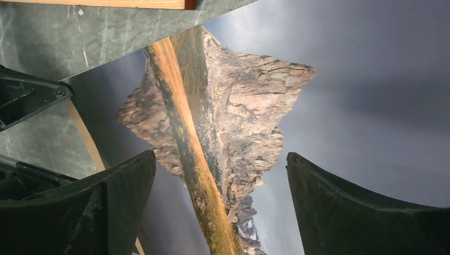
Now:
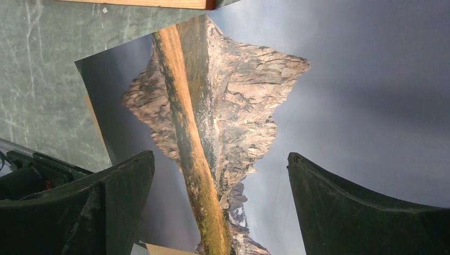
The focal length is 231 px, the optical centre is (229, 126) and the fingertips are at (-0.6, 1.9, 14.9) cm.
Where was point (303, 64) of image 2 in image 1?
[307, 72]
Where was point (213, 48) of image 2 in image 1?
[210, 59]
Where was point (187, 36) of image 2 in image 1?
[183, 48]
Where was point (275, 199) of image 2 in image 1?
[286, 211]
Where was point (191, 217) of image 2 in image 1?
[199, 232]
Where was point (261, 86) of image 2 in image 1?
[265, 97]
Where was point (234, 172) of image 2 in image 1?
[241, 186]
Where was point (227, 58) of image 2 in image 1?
[227, 69]
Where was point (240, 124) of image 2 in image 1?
[244, 136]
